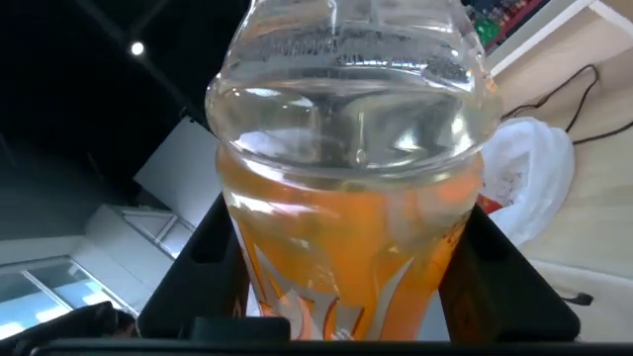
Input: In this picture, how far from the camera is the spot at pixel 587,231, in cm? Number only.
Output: 43.3
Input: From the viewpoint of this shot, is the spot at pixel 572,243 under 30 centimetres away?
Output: No
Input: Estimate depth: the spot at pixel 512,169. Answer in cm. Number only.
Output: 71.5
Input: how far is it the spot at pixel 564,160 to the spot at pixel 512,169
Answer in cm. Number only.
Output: 18.2
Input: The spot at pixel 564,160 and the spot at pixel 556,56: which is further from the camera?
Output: spot at pixel 556,56
